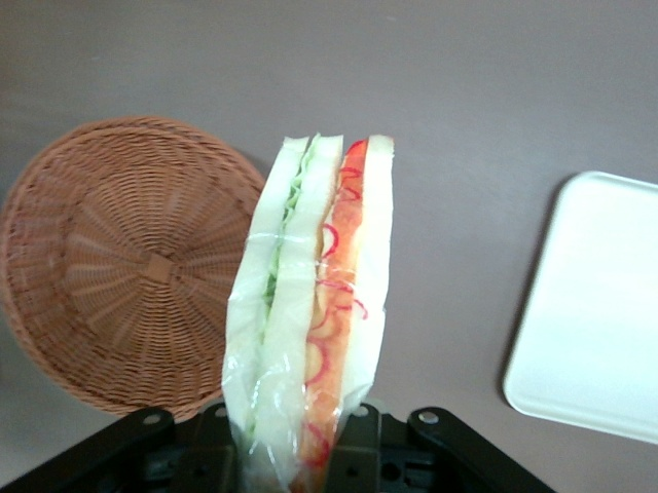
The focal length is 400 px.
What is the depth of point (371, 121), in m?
0.406
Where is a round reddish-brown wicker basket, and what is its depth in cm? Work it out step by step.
Pixel: (126, 218)
Opposite edges: (91, 403), (149, 117)
Size in the image = √((149 - 91)² + (403 - 117)²) = 292 px
True size ≈ 28.5 cm
Distance from the camera = focal length · true size / size in the image = 400 · 28.5 / 292 = 39.0 cm
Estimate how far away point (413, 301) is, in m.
0.429
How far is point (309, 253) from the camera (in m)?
0.124
